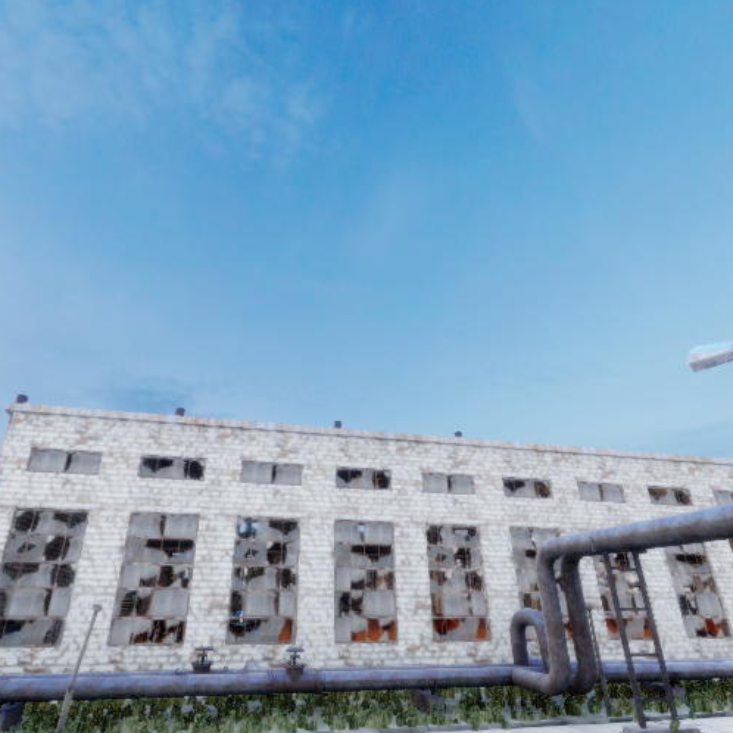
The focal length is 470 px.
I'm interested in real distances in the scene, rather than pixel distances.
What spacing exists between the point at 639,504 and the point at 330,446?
17599 millimetres

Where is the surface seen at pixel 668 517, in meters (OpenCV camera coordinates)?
(7.28, 3.79, 11.77)

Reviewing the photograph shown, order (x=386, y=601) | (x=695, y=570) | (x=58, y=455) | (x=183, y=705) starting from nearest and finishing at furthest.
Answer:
1. (x=183, y=705)
2. (x=58, y=455)
3. (x=386, y=601)
4. (x=695, y=570)

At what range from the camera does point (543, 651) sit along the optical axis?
655 inches

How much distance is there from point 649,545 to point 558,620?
4.07 metres

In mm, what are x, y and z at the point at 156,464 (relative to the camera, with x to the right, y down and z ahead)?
(-13274, 6423, 28481)

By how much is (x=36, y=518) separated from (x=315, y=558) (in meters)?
14.4

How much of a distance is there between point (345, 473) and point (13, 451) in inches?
761

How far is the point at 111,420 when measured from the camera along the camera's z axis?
821 inches

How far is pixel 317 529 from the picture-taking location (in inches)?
836

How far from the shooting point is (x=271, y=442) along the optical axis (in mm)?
22503

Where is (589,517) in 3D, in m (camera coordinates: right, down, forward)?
(11.72, 8.28, 25.49)

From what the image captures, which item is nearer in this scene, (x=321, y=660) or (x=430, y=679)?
(x=430, y=679)

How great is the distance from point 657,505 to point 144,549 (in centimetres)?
3400

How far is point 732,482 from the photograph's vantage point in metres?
29.2

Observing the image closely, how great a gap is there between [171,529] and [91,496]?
1839 cm

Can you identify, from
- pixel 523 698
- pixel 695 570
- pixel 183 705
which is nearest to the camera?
pixel 183 705

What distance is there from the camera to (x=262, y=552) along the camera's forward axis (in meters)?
35.9

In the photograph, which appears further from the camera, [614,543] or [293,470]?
[293,470]

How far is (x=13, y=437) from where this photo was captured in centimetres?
1939

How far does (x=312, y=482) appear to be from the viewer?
2219cm

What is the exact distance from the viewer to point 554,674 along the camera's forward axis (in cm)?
1462

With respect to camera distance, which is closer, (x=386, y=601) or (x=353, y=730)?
(x=353, y=730)
